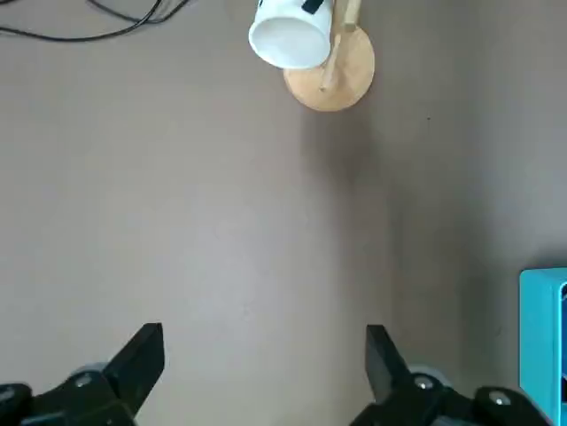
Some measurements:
Question: how far to the white mug from the fingertips
In inches, please. Roughly is fine. Number only.
Answer: 13

